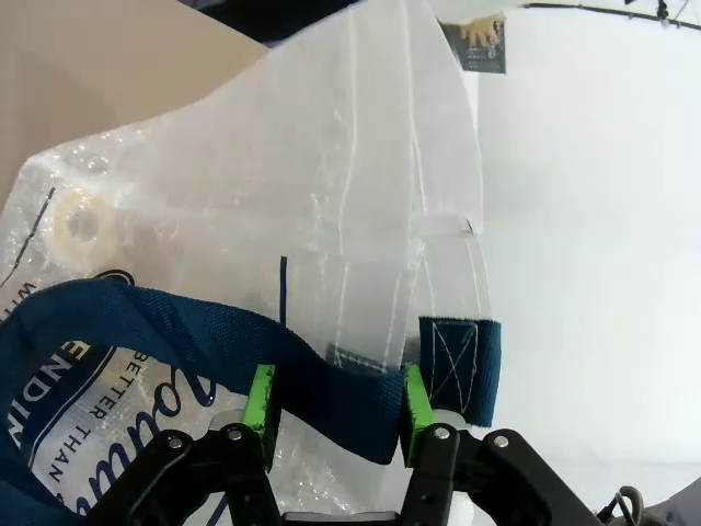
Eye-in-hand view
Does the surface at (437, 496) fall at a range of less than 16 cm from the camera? Yes
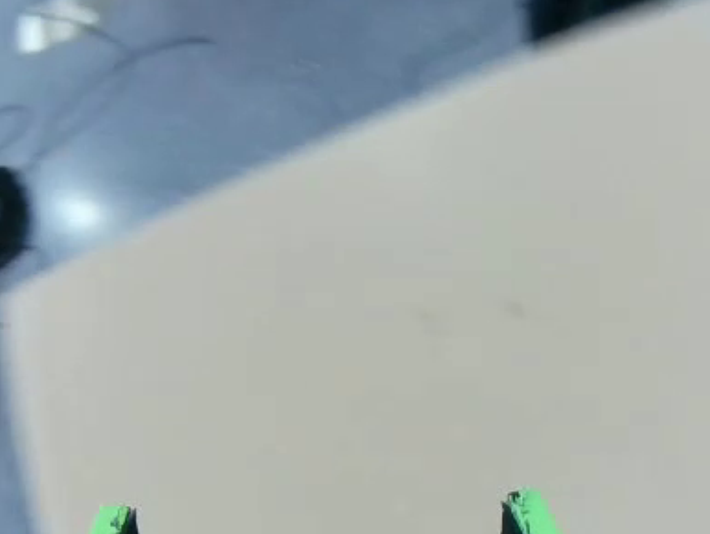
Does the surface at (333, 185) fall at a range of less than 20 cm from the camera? No
